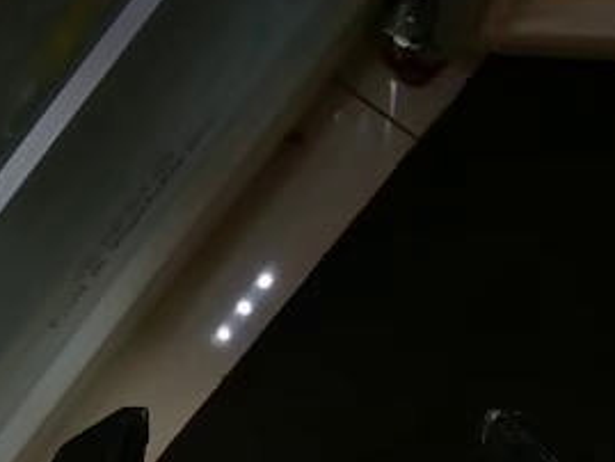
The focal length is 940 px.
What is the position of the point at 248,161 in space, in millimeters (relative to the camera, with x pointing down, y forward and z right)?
(-48, 668, -42)

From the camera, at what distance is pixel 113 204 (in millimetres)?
568

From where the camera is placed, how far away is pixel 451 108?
73.0cm

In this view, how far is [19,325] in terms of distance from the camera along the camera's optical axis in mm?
564

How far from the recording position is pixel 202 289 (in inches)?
28.18

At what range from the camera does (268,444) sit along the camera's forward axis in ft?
2.26

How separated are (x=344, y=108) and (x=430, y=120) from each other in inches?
2.65

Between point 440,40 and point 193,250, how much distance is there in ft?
0.81

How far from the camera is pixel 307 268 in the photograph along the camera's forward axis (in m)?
0.72

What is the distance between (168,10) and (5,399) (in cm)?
31.7

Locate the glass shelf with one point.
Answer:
[67, 206]

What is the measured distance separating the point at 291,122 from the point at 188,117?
0.12 metres

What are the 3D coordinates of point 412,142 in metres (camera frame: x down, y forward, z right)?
(-0.066, 0.733, 0.080)

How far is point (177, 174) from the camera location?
628 millimetres

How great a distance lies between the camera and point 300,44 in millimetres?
685
